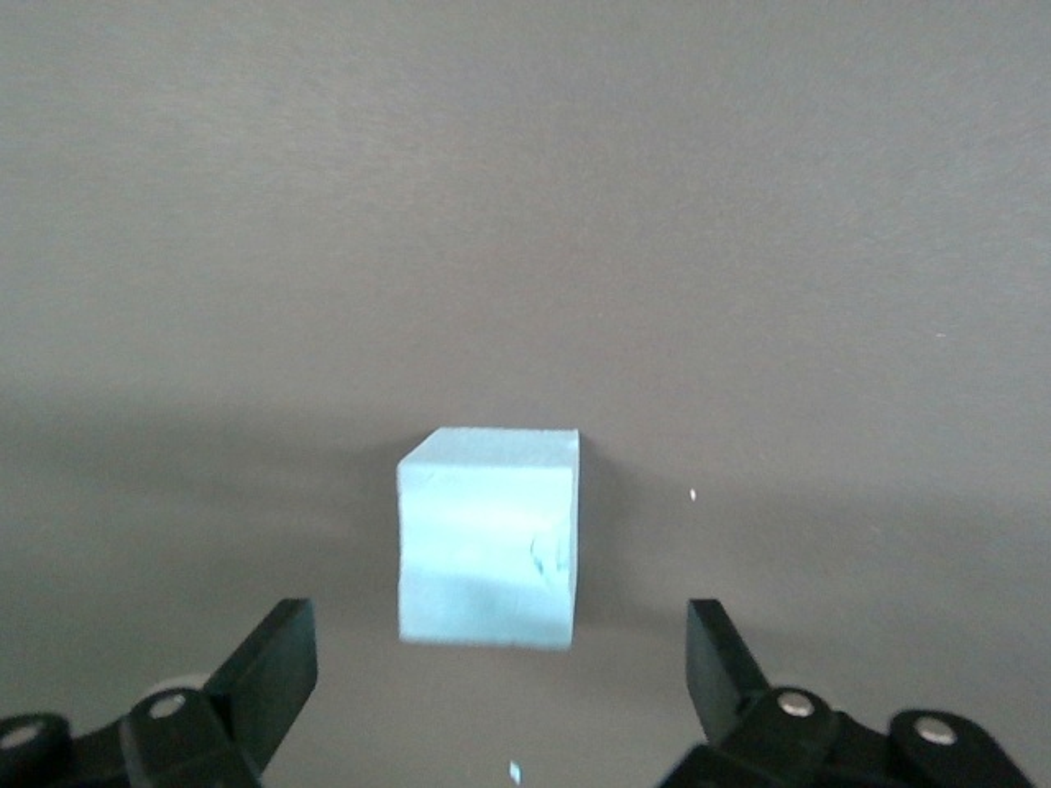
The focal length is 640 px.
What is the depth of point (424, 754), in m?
0.285
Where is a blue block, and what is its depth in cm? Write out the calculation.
Pixel: (486, 539)
Edge pixels: (399, 534), (576, 540)
Apparent size = sqrt((576 - 399)^2 + (540 - 534)^2) = 177 px
Real size ≈ 5.6 cm
Distance from the camera = focal length * real size / apparent size = 640 * 5.6 / 177 = 20.2 cm
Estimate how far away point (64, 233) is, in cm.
26.3
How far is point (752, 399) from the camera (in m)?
0.252
